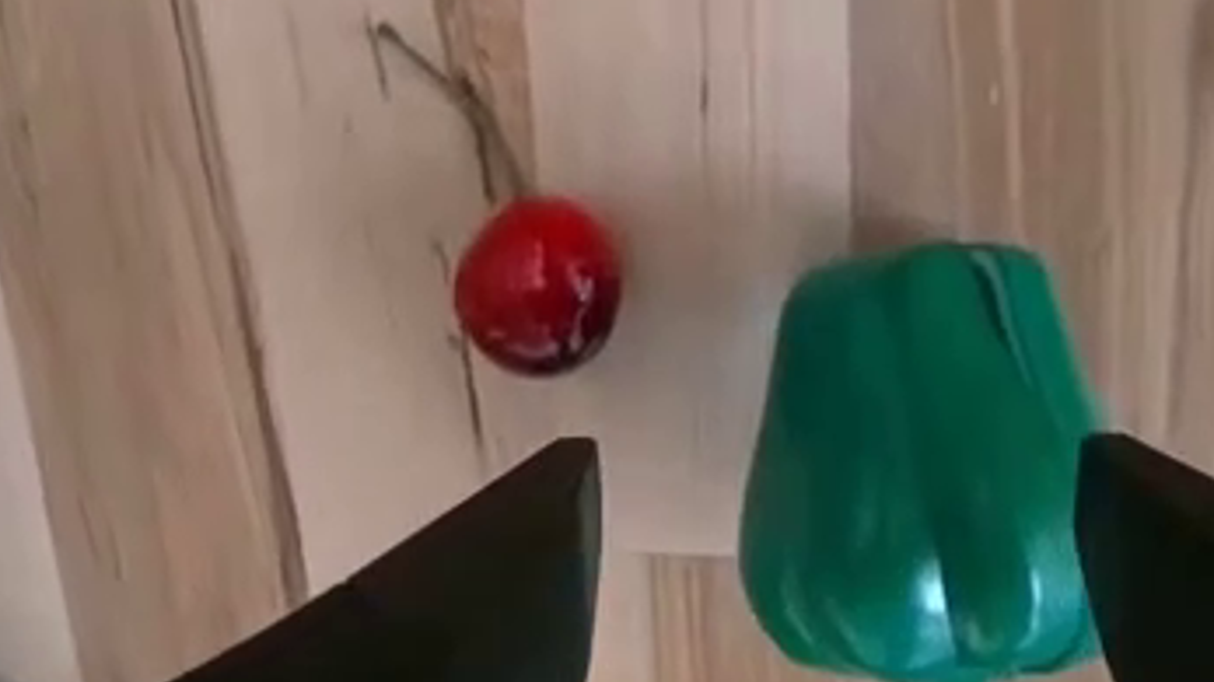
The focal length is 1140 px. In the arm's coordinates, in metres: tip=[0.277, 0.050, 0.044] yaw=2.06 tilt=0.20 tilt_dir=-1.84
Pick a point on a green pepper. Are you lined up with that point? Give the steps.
Green pepper: at (925, 470)
Spot straight below the gripper: (864, 417)
Gap right in the image: about 0.007 m
Gap up in the image: about -0.005 m
Image right, in the arm's axes = (cos(yaw), sin(yaw)) = (cos(2.06), sin(2.06)) = (-0.470, 0.883)
Image up, in the arm's axes = (-sin(yaw), cos(yaw)) = (-0.883, -0.470)
Move = gap right * image right + gap up * image up = 0.007 * (-0.470, 0.883) + (-0.005) * (-0.883, -0.470) = (0.001, 0.009) m
Goal = tip + move = (0.277, 0.050) + (0.001, 0.009) = (0.278, 0.059) m
Length of the move = sqrt(0.001^2 + 0.009^2) = 0.009 m
Lined up (within 0.02 m)? 0.009 < 0.02, so yes
